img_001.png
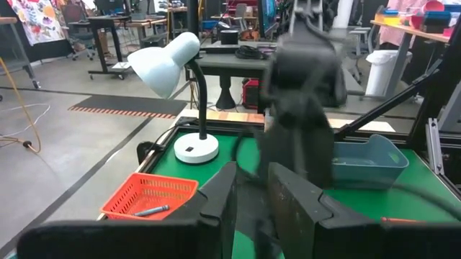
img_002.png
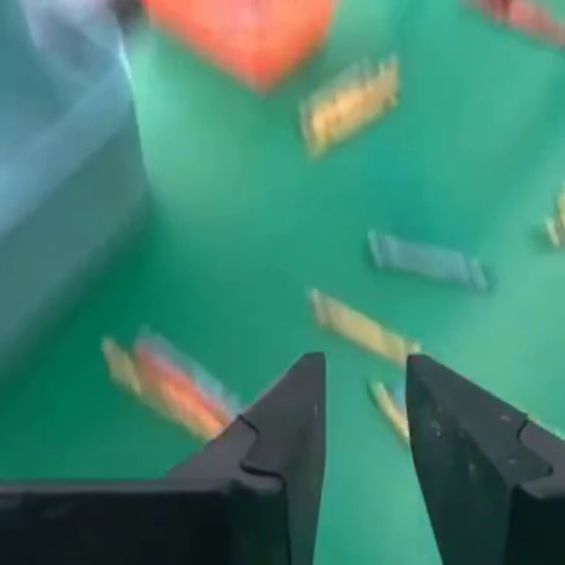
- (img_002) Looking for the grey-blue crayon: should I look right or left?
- Right.
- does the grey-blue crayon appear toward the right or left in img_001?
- Left.
